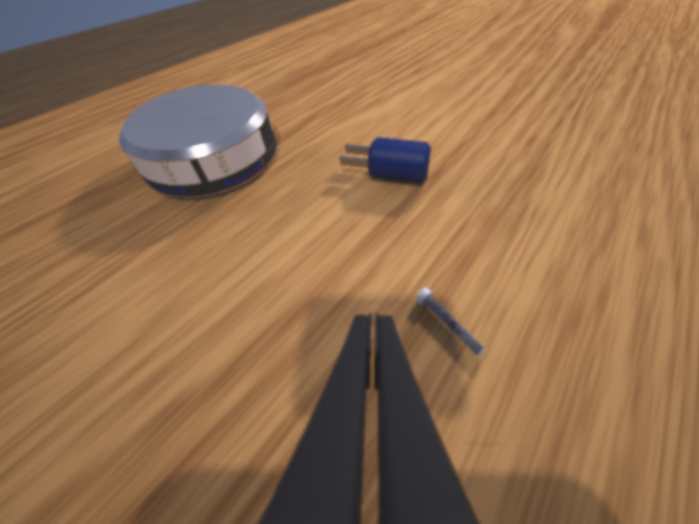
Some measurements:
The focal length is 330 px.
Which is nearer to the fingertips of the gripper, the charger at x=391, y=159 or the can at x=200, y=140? The charger.
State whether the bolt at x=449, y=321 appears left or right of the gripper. I'm going with right.
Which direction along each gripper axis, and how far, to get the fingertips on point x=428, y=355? Approximately 2.2 centimeters to the right, 2.5 centimeters down and 1.9 centimeters forward.
